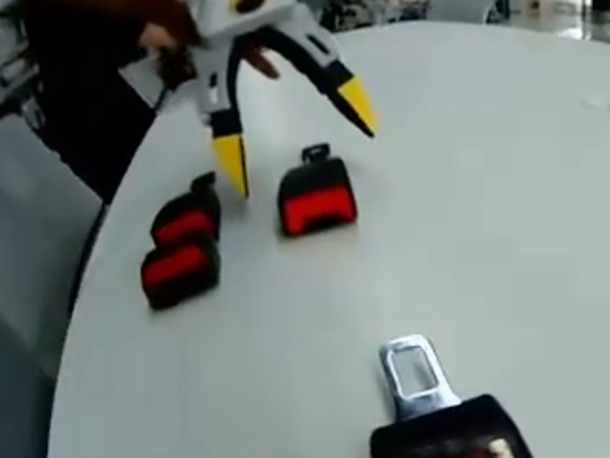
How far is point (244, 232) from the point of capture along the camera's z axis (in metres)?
0.301

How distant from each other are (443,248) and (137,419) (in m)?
0.195

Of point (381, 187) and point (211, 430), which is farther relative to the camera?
point (381, 187)

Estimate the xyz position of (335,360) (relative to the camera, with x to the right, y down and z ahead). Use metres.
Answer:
(0.013, 0.060, 0.177)

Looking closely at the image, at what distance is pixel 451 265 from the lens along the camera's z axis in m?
0.208

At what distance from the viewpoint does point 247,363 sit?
19.0 cm

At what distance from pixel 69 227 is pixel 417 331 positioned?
40.1 cm

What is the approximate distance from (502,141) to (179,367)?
1.045 feet

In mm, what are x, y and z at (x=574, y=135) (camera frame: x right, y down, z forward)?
(251, -104, 320)

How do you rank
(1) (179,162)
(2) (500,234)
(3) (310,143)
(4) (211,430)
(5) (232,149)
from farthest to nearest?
(1) (179,162) → (3) (310,143) → (5) (232,149) → (2) (500,234) → (4) (211,430)

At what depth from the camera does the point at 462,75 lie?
22.81 inches

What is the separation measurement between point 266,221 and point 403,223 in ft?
0.344

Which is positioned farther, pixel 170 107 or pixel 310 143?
pixel 170 107

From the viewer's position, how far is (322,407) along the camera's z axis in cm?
15.6

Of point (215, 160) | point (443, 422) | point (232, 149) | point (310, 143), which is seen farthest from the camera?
point (215, 160)

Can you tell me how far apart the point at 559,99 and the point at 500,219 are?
31.5 cm

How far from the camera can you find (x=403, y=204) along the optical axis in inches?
10.82

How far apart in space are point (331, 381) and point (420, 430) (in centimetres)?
6.6

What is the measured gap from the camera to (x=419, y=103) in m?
0.474

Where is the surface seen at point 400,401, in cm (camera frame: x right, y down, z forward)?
(3.5, 6.6, 14.0)

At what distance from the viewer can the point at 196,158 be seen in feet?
1.667

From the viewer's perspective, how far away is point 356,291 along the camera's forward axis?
211mm

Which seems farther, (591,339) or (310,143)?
(310,143)
